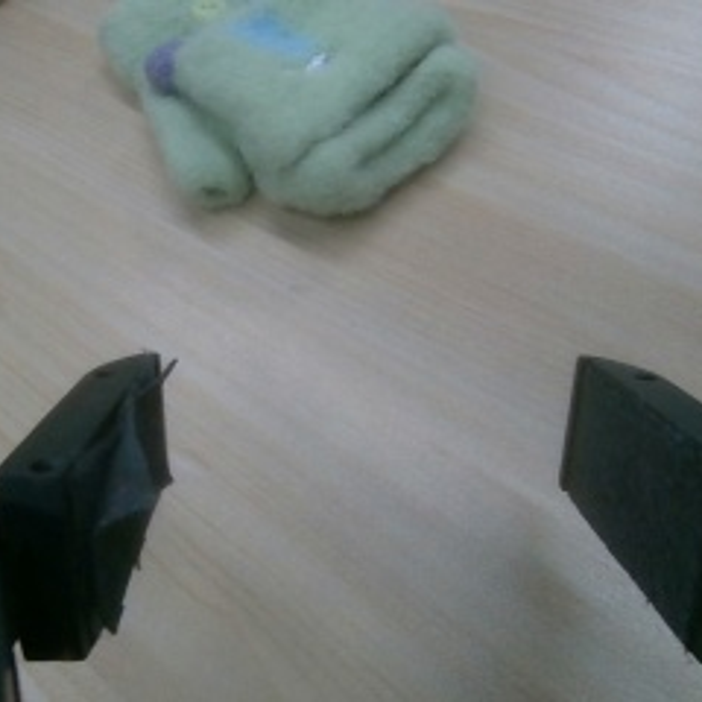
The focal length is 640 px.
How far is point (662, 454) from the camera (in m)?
0.075
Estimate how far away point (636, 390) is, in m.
0.082
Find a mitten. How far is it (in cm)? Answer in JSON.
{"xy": [133, 48], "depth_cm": 19.3}
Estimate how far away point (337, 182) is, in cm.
15.0
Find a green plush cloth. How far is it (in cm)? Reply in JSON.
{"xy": [323, 86], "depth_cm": 15.7}
